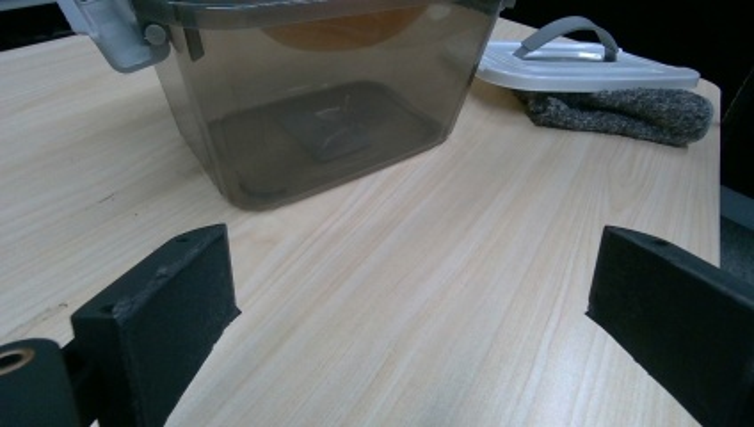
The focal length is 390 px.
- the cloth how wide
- ~3.9 cm
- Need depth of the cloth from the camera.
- ~34.7 cm
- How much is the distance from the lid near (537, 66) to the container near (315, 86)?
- ~25.5 cm
